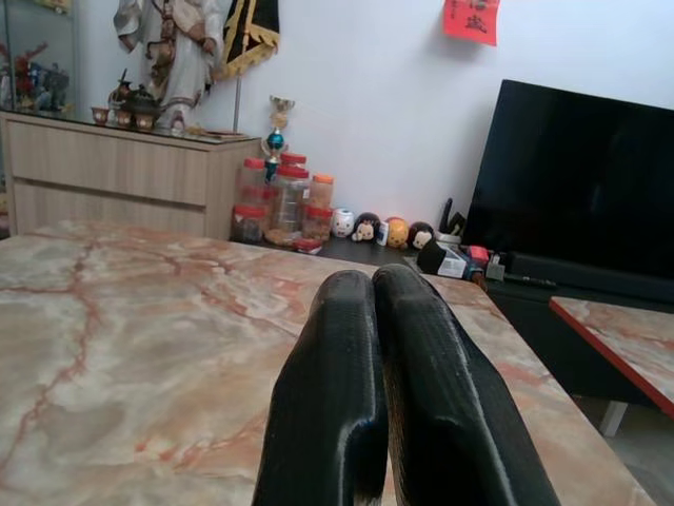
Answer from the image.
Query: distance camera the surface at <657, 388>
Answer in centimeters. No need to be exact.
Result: About 58 cm
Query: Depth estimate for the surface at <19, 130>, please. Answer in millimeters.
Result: About 1100 mm
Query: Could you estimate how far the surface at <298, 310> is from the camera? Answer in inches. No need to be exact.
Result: About 24 in
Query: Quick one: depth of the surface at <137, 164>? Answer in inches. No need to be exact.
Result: About 44 in
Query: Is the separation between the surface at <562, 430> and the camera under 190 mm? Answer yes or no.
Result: No
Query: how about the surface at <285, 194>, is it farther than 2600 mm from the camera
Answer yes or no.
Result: No
